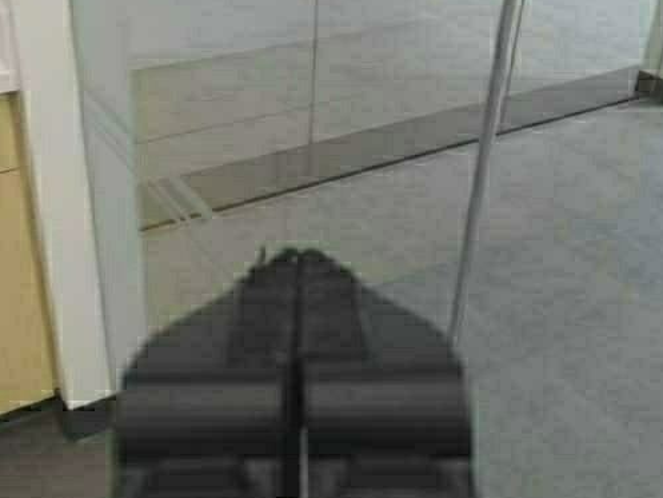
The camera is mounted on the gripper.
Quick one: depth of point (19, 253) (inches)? 58.8 in or so.
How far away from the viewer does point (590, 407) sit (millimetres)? Its depth is about 1778 mm.
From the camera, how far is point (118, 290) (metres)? It's about 1.589 m away.
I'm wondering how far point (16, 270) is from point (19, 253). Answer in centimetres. It comes to 3.5 cm.
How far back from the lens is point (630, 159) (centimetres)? Depth: 275.0 cm.
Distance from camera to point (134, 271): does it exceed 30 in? yep
